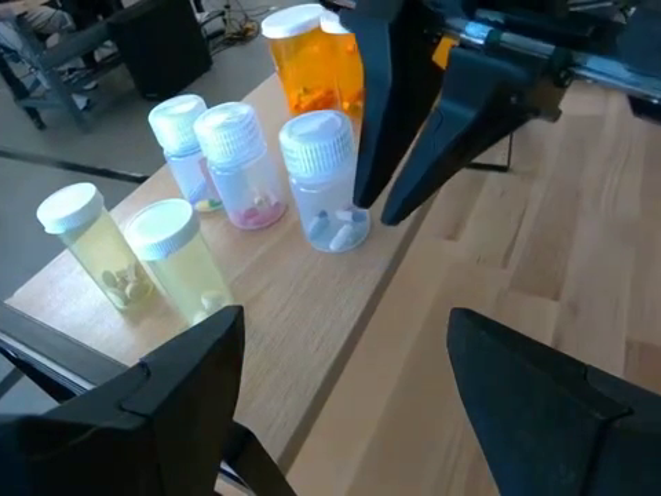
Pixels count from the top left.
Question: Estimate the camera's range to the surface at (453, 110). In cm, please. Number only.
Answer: 19.1

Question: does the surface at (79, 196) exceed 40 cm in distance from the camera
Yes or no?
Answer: No

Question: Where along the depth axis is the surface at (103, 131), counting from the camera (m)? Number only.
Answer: 2.898

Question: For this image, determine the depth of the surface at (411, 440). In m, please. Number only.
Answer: 0.293

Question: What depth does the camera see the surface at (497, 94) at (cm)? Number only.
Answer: 18.4

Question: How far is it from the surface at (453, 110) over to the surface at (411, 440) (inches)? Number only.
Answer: 8.3

